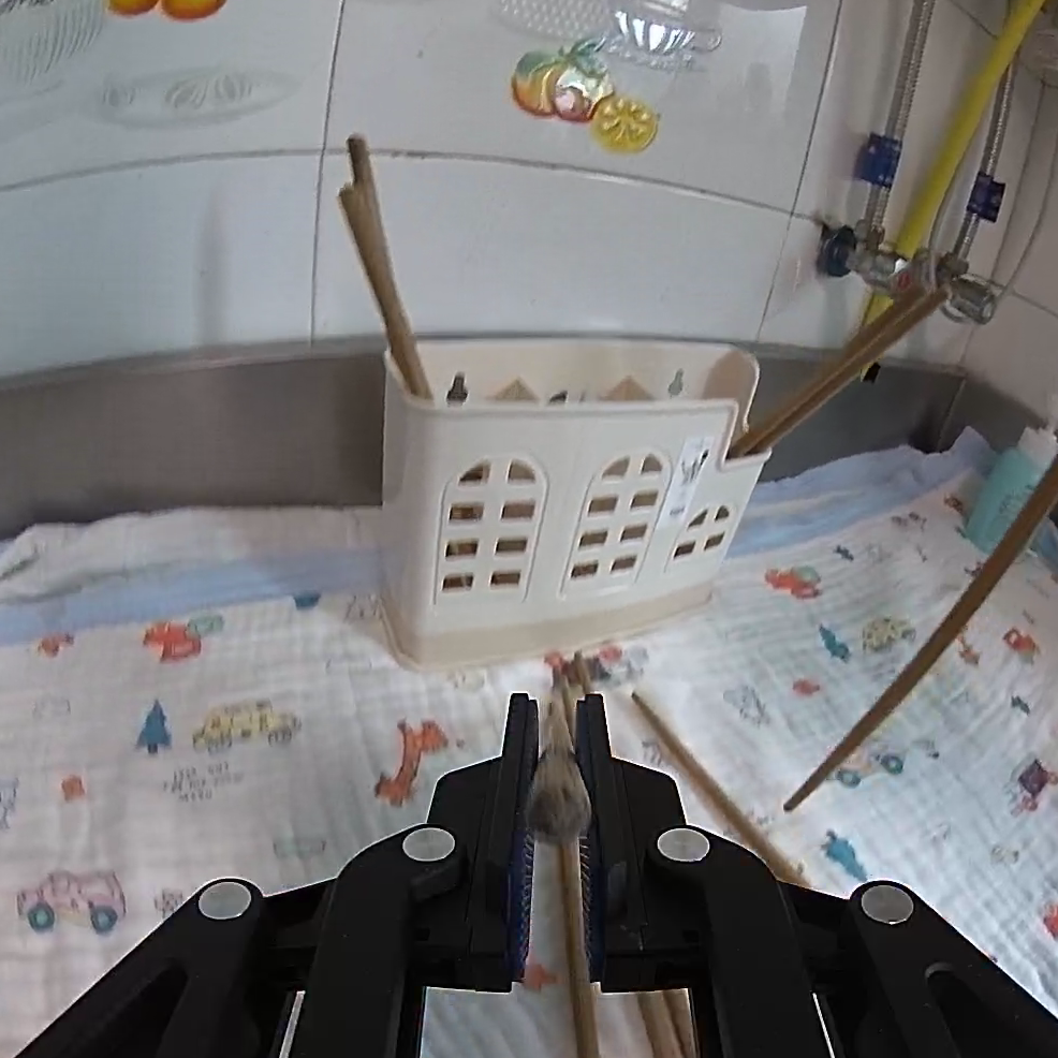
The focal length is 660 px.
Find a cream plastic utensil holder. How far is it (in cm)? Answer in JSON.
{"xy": [572, 524], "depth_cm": 29.0}
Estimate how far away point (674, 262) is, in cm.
41.3
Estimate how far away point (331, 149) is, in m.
0.284
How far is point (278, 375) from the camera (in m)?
0.322
